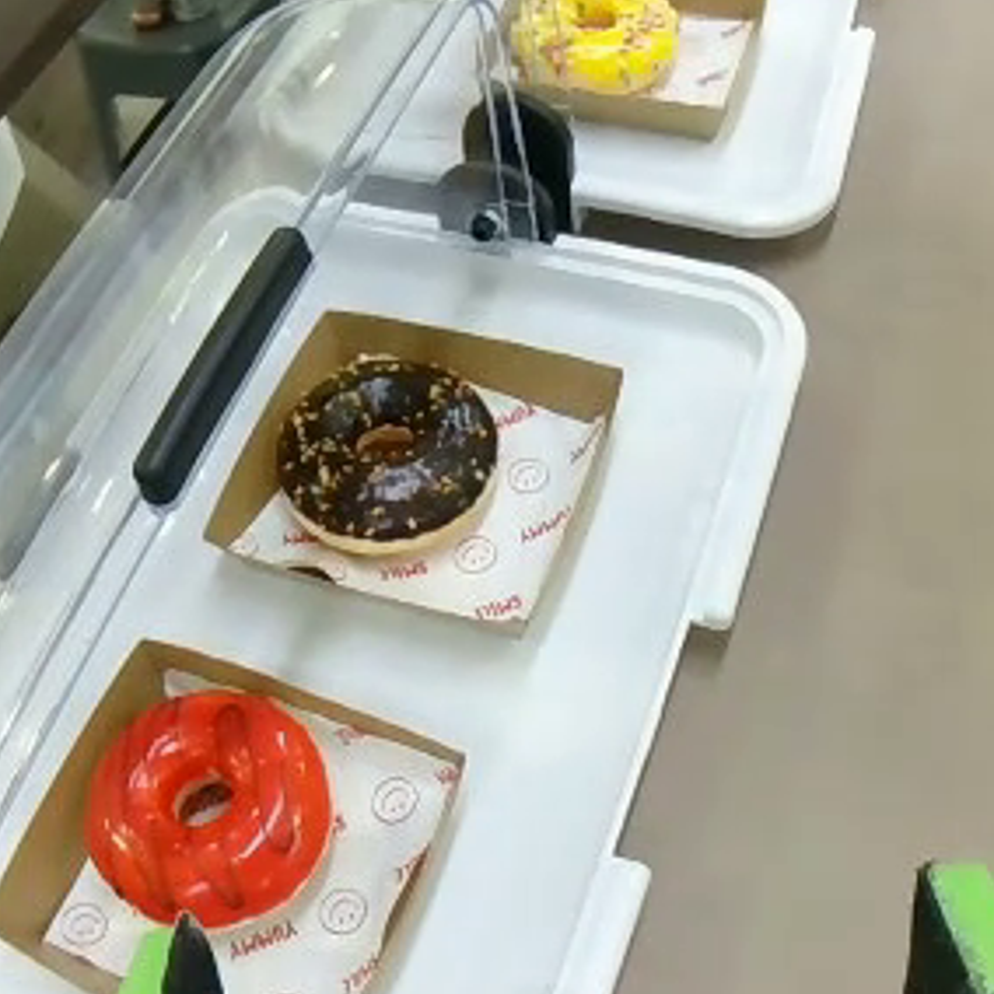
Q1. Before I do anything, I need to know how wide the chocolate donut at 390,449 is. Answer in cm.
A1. approximately 9.1 cm

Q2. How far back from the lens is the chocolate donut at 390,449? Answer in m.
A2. approximately 0.526 m

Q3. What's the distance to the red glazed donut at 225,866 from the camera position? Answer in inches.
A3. approximately 17.0 in

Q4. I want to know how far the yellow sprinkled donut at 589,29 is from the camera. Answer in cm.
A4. approximately 66.4 cm

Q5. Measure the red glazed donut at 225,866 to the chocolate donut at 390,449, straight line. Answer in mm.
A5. approximately 188 mm

